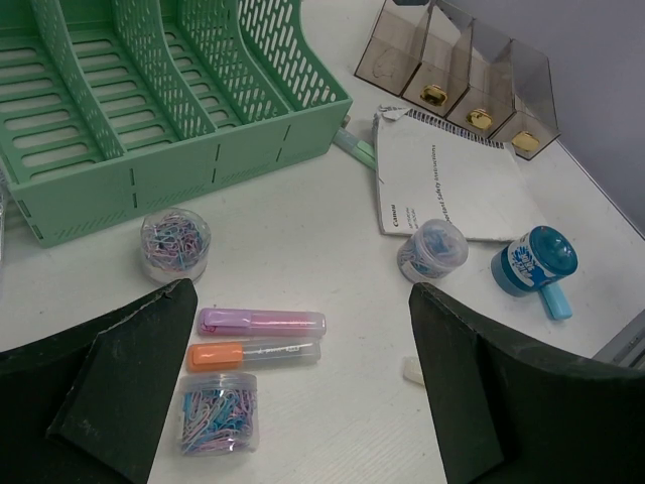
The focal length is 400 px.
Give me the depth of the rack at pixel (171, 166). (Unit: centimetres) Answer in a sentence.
Looking through the camera, the rack at pixel (171, 166) is about 34.8 centimeters away.
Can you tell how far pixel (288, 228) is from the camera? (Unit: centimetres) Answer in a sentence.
In this image, the depth of pixel (288, 228) is roughly 43.2 centimeters.
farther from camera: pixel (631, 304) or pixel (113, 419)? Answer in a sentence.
Between pixel (631, 304) and pixel (113, 419), the object deeper in the scene is pixel (631, 304).
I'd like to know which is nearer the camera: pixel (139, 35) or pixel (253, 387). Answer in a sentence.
Between pixel (139, 35) and pixel (253, 387), the one closer to the camera is pixel (253, 387).
